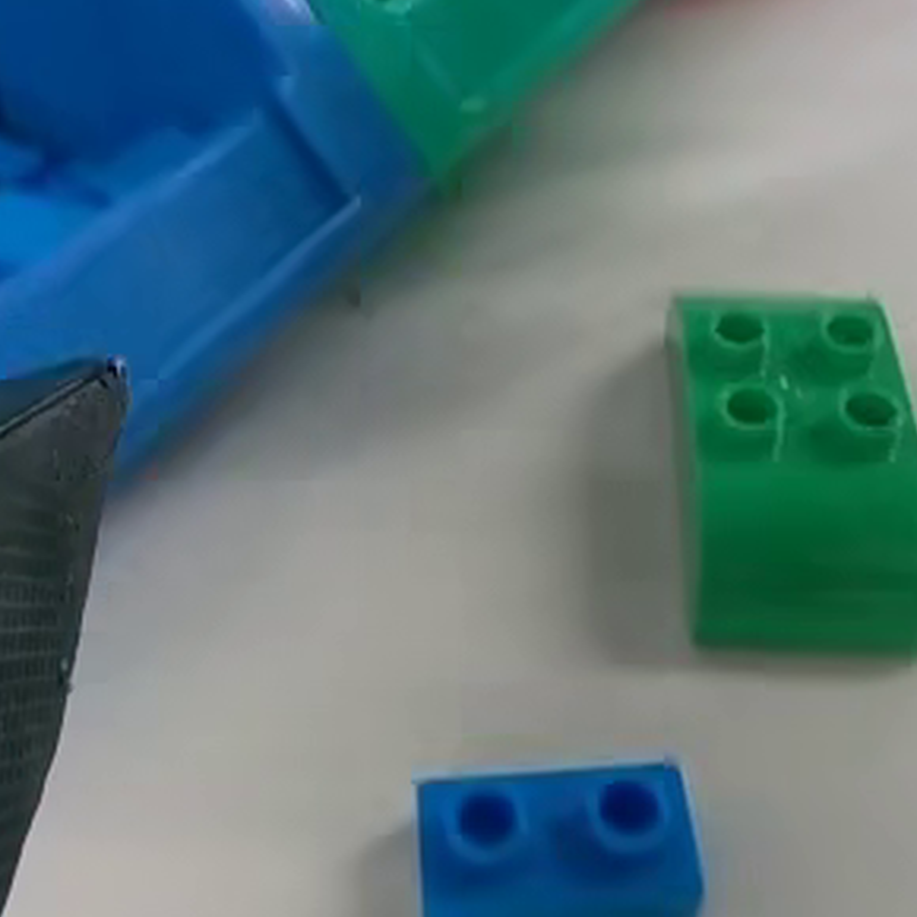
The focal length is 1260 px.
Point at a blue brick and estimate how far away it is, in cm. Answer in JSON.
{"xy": [558, 852], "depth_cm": 14.1}
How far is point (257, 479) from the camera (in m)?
0.20
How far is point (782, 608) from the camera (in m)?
0.17
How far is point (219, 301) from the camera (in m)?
0.18
